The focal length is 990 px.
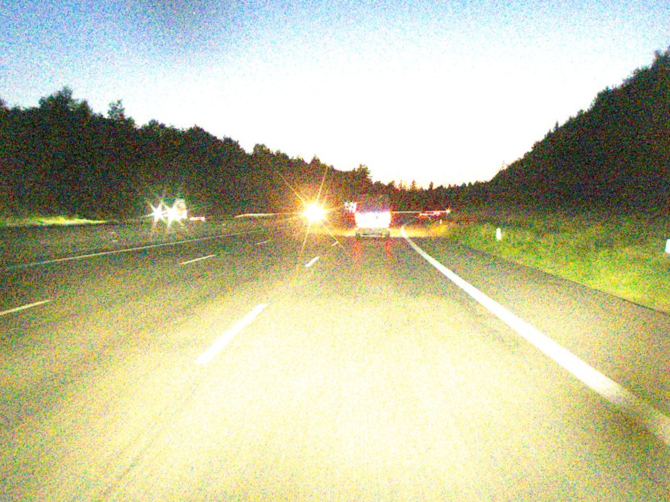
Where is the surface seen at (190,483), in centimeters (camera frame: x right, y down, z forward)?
(-83, 127, 578)

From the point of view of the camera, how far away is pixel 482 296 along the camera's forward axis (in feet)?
62.1

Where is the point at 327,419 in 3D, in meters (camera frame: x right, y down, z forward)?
(-0.06, 1.22, 7.55)

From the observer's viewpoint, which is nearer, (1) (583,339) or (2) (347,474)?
(2) (347,474)

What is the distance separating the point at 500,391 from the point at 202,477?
366 centimetres

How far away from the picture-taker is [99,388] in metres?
8.79

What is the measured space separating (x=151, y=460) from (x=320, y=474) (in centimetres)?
114

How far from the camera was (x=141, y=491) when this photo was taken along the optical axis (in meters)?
5.61

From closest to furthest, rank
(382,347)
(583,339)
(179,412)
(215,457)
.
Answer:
(215,457), (179,412), (382,347), (583,339)

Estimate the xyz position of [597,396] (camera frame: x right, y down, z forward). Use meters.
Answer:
(2.29, 1.21, 8.54)

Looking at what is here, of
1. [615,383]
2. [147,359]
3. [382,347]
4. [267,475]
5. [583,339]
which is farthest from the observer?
[583,339]

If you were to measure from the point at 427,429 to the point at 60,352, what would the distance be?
16.8 ft

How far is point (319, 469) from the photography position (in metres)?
6.10

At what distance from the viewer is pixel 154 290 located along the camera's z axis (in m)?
19.4

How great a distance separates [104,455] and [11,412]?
67.6 inches

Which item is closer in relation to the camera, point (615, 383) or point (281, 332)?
point (615, 383)

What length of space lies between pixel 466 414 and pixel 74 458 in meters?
3.02

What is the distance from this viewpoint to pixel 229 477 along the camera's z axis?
19.2ft

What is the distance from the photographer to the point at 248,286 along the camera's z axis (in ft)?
68.1

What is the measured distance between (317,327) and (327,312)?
2.10 m

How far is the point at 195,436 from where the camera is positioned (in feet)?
23.0

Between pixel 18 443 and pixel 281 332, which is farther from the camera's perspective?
pixel 281 332

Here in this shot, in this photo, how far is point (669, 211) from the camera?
108 feet
